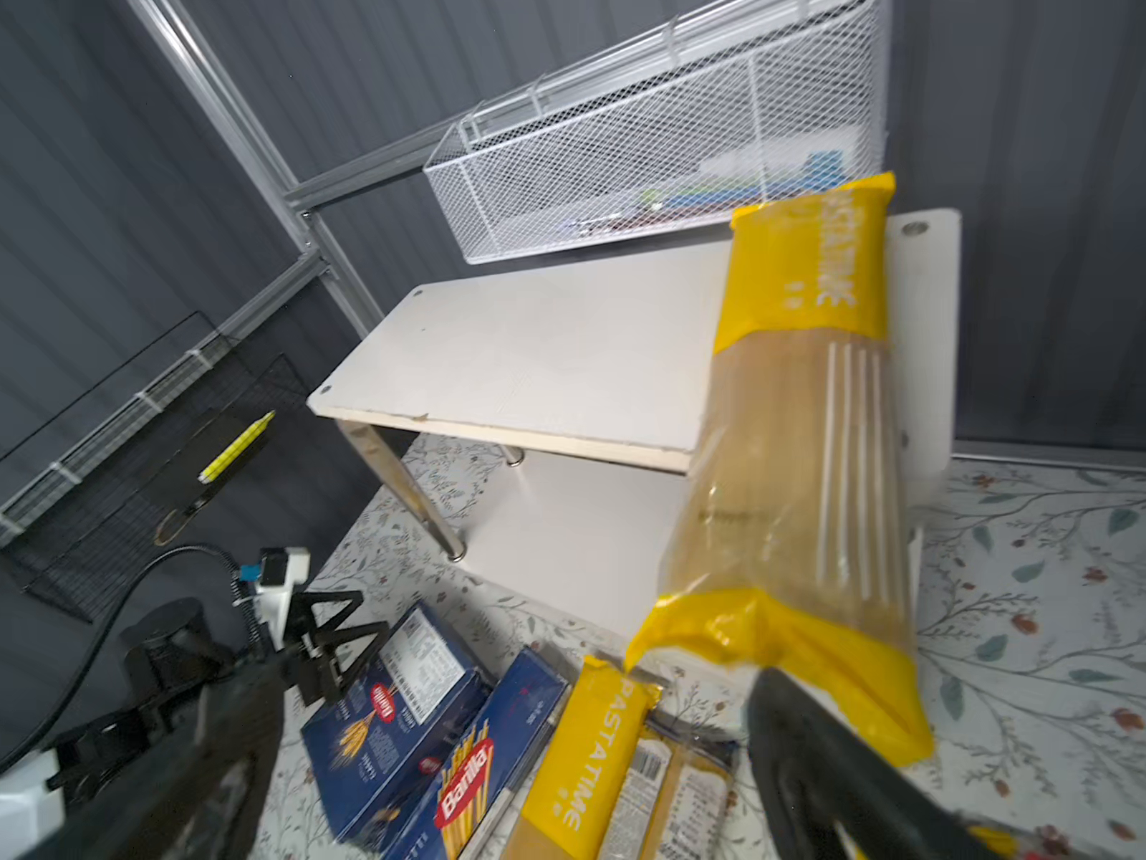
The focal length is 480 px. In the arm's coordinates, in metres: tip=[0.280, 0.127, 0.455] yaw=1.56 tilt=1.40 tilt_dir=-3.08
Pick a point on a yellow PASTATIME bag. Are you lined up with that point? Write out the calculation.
Yellow PASTATIME bag: pixel (575, 790)
Going straight down, the gripper lands at: (634, 837)
Gap right in the picture ≈ -0.112 m
Gap up in the picture ≈ 0.112 m
Picture right, in the arm's axes = (cos(yaw), sin(yaw)) = (cos(1.56), sin(1.56)) = (0.011, 1.000)
Picture up, in the arm's axes = (-sin(yaw), cos(yaw)) = (-1.000, 0.011)
Move = gap right × picture right + gap up × picture up = -0.112 × (0.011, 1.000) + 0.112 × (-1.000, 0.011) = (-0.113, -0.111) m
Target = tip + move = (0.280, 0.127) + (-0.113, -0.111) = (0.167, 0.016) m
Distance to move = √((-0.113)² + (-0.111)²) = 0.158 m
Lined up (within 0.02 m)? 0.158 ≥ 0.02, so no
